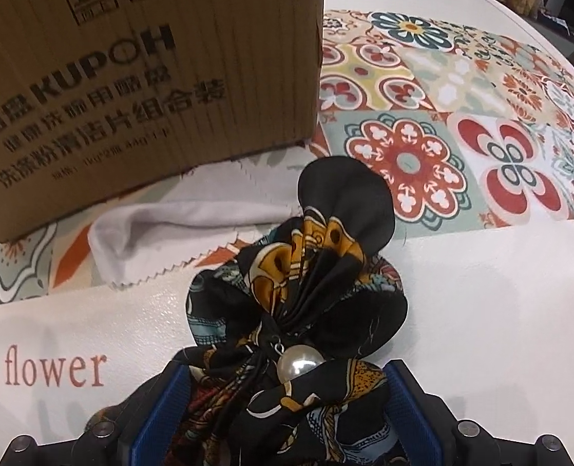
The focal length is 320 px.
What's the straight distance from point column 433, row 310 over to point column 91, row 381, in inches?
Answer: 7.1 inches
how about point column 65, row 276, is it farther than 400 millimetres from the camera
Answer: no
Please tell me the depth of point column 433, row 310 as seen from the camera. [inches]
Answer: 5.6 inches
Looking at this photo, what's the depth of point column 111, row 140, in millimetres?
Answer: 137 millimetres
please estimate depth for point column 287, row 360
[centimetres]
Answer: 10.0 centimetres
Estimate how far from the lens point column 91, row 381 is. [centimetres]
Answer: 12.8 centimetres
